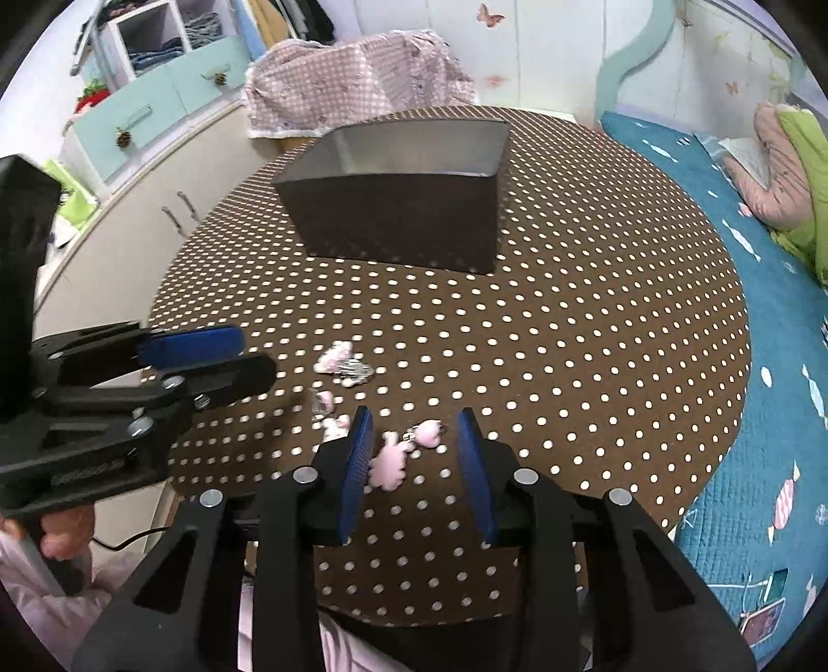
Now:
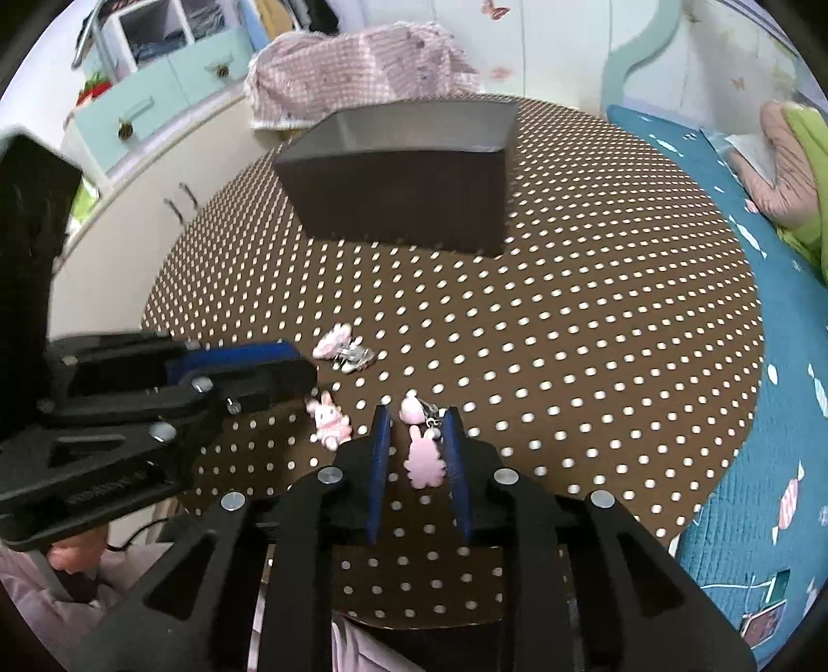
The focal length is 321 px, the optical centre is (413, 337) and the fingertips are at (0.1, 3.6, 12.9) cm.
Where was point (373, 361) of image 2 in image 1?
[372, 376]
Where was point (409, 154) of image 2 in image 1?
[404, 177]
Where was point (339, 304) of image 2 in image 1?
[339, 321]
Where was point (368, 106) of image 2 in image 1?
[364, 121]
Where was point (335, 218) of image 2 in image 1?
[334, 236]
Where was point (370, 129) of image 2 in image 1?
[367, 150]
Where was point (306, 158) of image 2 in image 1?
[304, 179]
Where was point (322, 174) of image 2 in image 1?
[320, 194]
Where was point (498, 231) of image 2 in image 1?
[490, 249]
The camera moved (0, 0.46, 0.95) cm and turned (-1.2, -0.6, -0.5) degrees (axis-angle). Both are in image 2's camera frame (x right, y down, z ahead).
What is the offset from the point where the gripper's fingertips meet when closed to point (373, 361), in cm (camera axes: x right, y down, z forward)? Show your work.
Match in image 1: (372, 376)
Lens distortion: small
Without the rotation = (372, 376) rotated by (1.2, 0.6, 0.5) degrees = (375, 369)
Parallax in y = 369 - 361 = 8 px, too small to triangulate
Depth ≈ 15.4 cm
Right of the camera = (x - centre x) * depth / focal length = (373 - 413) * 15.4 / 321 = -1.9 cm
Down from the camera = (y - centre y) * depth / focal length = (361 - 337) * 15.4 / 321 = 1.2 cm
From the fingertips = (right, down, depth) - fingertips = (-1.9, 1.2, 15.4) - (0.1, 3.6, 12.9) = (-2.0, -2.4, 2.5) cm
Would closing now pinch that exact spot? no
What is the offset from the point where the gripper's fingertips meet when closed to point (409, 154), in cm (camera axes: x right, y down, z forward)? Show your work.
Match in image 1: (404, 177)
Lens distortion: too large to triangulate
Depth ≈ 13.6 cm
Right of the camera ≈ -0.2 cm
Down from the camera ≈ -8.8 cm
From the fingertips = (right, down, depth) - fingertips = (-0.2, -8.8, 13.6) - (0.1, 3.6, 12.9) = (-0.3, -12.4, 0.7) cm
Would closing now pinch that exact spot? no
